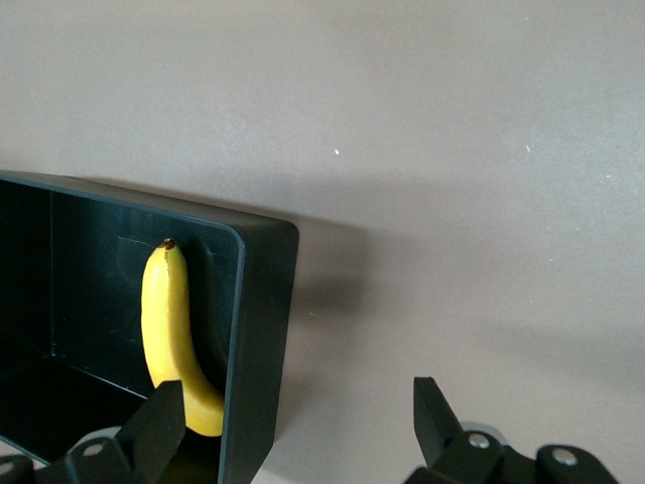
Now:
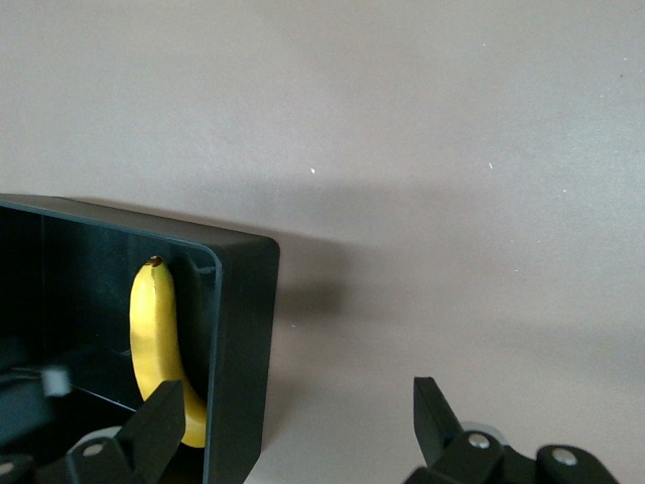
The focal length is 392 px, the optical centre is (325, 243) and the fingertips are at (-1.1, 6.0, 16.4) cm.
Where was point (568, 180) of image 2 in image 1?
[613, 165]
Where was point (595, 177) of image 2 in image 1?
[643, 163]
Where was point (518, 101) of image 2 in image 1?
[561, 79]
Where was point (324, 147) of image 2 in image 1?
[349, 127]
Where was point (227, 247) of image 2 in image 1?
[249, 228]
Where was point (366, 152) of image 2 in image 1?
[394, 133]
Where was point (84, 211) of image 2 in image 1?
[95, 189]
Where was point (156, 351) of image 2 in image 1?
[168, 337]
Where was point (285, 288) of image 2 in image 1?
[304, 275]
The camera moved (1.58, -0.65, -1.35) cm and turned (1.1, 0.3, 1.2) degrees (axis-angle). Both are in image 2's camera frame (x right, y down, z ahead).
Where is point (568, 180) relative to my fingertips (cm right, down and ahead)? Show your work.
Same point in image 1: (613, 165)
Lens distortion: small
With the camera's turn undone = (613, 165) rotated by (-1.1, -0.3, -1.2) degrees = (607, 167)
Disparity in x = 607 − 568 = 39 px
Pixels from centre = 607 − 325 = 282 px
Depth = (focal length × move right − pixels from centre × move ahead) ÷ disparity = (392 × 1.58 − 282 × (-1.35)) ÷ 39 = (619.36 − (-380.7)) ÷ 39 = 1000.06 ÷ 39 = 25.6 cm
Right of the camera ≈ 16.1 cm
Down from the camera ≈ -4.1 cm
From the fingertips = (right, down, depth) − fingertips = (16.1, -4.1, 25.6) − (-1.1, 6.0, 16.4) = (17.2, -10.1, 9.2) cm
Between the fingers? no
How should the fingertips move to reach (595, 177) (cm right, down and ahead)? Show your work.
Same point in image 1: (643, 163)
Lens distortion: small
With the camera's turn undone = (643, 163) rotated by (-1.1, -0.3, -1.2) degrees = (637, 165)
Disparity in x = 637 − 595 = 42 px
Pixels from centre = 637 − 325 = 312 px
Depth = (focal length × move right − pixels from centre × move ahead) ÷ disparity = (392 × 1.58 − 312 × (-1.35)) ÷ 42 = (619.36 − (-421.2)) ÷ 42 = 1040.56 ÷ 42 = 24.8 cm
Right of the camera ≈ 17.3 cm
Down from the camera ≈ -4.2 cm
From the fingertips = (right, down, depth) − fingertips = (17.3, -4.2, 24.8) − (-1.1, 6.0, 16.4) = (18.4, -10.2, 8.4) cm
Between the fingers? no
